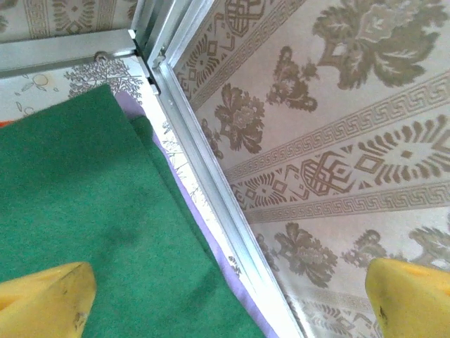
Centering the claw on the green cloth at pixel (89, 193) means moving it 2.8 in to the left and 0.0 in up.
